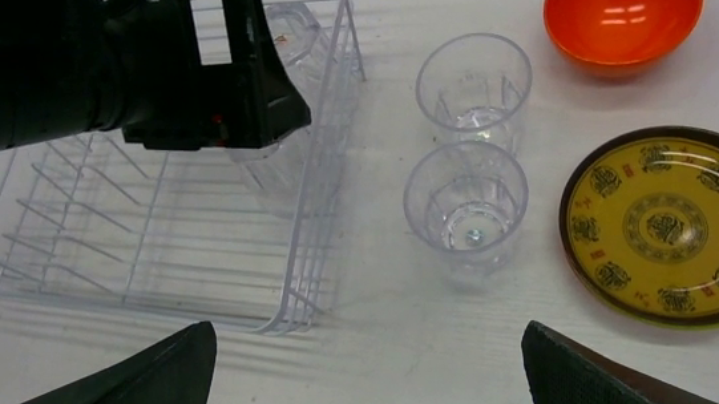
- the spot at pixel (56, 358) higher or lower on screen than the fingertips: lower
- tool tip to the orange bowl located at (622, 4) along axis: 35.0 centimetres
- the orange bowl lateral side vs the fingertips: right
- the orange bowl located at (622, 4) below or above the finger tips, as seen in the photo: above
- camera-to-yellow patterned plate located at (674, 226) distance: 36.9 centimetres
